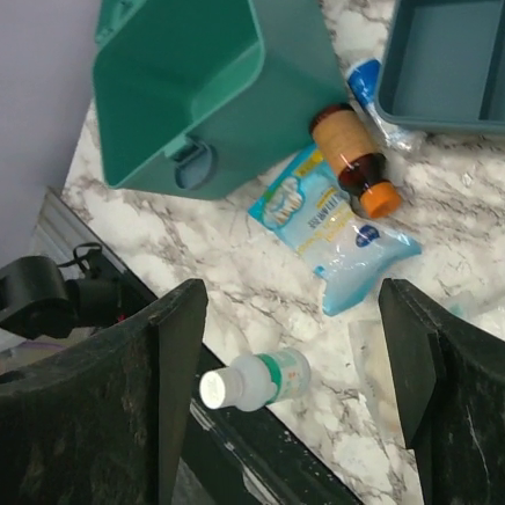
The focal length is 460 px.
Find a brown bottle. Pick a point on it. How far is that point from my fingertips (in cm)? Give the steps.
Where the fingertips would meet: pixel (293, 285), depth ≈ 14.9 cm
Brown bottle: pixel (339, 133), depth ≈ 37.1 cm
Ahead = object depth − fingertip depth = 37.1 − 14.9 = 22.2 cm
Right of the fingertips ≈ 2.7 cm
Down from the fingertips ≈ -9.6 cm
Distance = √(ahead² + right² + down²) = √(22.2² + 2.7² + (-9.6)²) = 24.3 cm
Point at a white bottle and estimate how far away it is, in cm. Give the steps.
Pixel: (257, 380)
Opposite edges: (251, 354), (258, 407)
Apparent size = √((258 − 251)² + (407 − 354)²) = 53 px
Actual size ≈ 4.2 cm
Distance from the camera = focal length × actual size / apparent size = 460 × 4.2 / 53 = 36.5 cm
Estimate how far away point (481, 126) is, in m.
0.294
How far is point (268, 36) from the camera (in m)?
0.320
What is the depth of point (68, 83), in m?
0.712
